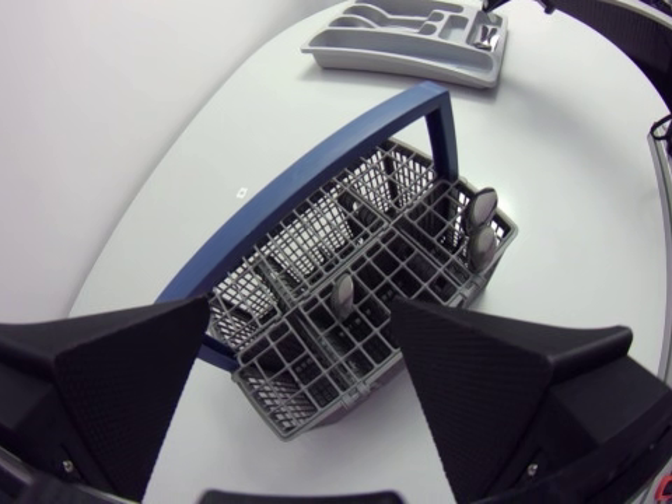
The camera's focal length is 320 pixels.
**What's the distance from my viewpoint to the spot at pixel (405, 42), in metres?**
Estimated at 0.475 metres.

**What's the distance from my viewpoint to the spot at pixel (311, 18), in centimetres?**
Depth: 69.3 centimetres.

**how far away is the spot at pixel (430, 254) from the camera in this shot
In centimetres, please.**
Maybe 21.7 centimetres.

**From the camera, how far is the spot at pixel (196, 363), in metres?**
It's 0.346 metres away.

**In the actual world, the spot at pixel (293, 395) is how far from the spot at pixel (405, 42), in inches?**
Straight line: 22.4 inches.

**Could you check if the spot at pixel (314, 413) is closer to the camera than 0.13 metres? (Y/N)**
N.

